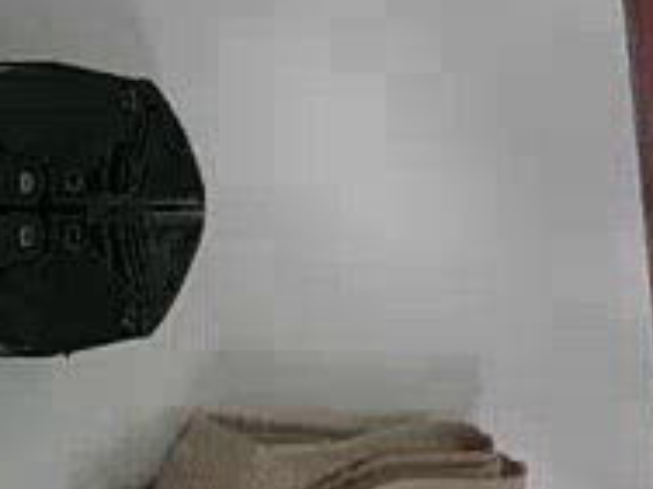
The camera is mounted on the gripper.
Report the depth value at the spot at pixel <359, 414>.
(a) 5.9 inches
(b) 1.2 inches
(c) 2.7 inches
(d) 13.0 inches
(d) 13.0 inches
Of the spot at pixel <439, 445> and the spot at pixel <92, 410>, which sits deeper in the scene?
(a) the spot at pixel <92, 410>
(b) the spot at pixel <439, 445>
(b) the spot at pixel <439, 445>
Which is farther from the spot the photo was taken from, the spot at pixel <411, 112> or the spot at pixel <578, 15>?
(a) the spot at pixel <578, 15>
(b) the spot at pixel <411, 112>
(a) the spot at pixel <578, 15>
